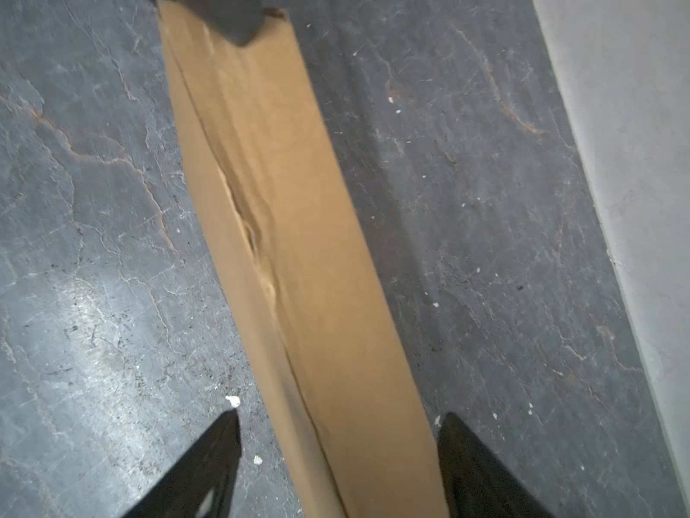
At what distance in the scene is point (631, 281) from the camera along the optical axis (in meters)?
0.423

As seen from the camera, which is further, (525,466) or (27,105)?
(525,466)

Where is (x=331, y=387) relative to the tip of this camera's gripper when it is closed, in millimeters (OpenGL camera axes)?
(-2, 9, -8)

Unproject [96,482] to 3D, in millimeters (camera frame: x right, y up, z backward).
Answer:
(-185, -155, -211)

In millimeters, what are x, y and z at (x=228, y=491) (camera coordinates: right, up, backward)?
(-34, -64, -85)

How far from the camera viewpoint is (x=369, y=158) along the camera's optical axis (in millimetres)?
308

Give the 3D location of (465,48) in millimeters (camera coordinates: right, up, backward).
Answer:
(149, 245, -365)

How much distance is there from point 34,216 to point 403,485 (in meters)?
0.297

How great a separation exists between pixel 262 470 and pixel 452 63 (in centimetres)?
45.3

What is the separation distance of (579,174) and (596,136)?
60 mm

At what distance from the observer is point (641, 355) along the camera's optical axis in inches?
16.52

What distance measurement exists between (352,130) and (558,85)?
1.070ft

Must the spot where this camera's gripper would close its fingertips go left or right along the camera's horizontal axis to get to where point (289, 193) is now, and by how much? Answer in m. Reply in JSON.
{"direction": "left", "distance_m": 0.018}

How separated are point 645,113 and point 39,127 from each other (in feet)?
2.076

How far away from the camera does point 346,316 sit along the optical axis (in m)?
0.109

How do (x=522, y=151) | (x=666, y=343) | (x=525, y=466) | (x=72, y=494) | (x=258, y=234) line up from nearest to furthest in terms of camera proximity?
(x=258, y=234), (x=72, y=494), (x=525, y=466), (x=522, y=151), (x=666, y=343)

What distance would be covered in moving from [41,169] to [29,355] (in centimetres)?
13.1

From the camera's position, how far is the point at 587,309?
0.391 meters

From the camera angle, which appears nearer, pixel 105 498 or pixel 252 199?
pixel 252 199

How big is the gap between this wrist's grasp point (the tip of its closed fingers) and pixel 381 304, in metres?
0.044

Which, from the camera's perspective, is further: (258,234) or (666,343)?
(666,343)

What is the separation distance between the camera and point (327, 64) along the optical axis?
30.3 cm

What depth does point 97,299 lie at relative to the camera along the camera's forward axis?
0.222 metres

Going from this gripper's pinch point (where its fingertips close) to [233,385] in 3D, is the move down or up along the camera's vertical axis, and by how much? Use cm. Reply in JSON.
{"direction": "down", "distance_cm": 5.0}

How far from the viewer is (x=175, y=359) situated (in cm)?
23.5

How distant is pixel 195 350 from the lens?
9.45 inches

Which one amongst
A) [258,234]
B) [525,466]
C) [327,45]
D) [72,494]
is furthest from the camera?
[525,466]
